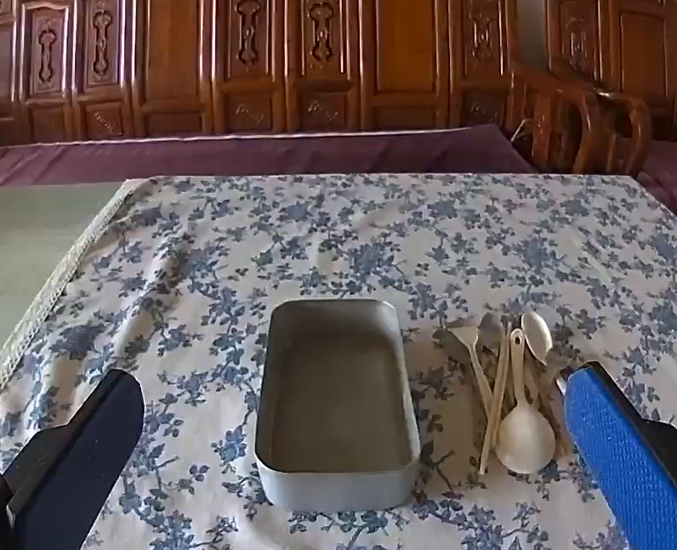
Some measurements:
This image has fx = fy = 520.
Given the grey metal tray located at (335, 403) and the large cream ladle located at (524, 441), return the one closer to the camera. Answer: large cream ladle
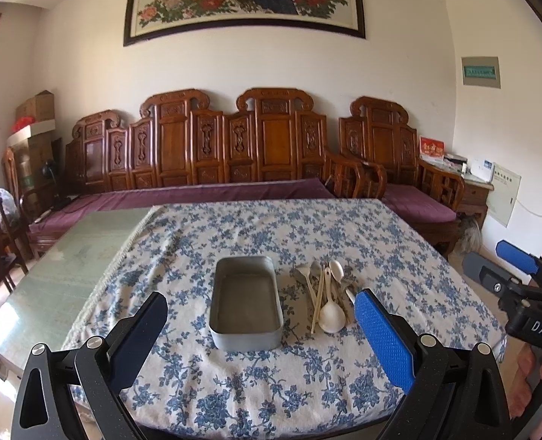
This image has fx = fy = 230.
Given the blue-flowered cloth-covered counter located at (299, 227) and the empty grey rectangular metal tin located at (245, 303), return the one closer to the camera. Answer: empty grey rectangular metal tin
